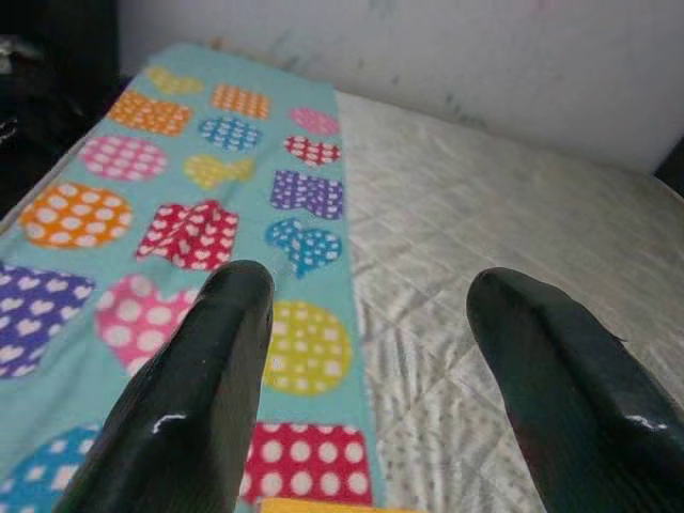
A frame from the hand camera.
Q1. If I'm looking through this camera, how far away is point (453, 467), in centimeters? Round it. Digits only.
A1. 47

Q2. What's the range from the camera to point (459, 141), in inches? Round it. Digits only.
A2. 51

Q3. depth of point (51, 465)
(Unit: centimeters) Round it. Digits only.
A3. 36

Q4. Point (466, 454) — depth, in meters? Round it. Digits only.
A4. 0.49

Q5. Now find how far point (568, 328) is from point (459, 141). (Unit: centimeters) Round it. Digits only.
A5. 132

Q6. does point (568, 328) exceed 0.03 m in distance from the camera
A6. yep

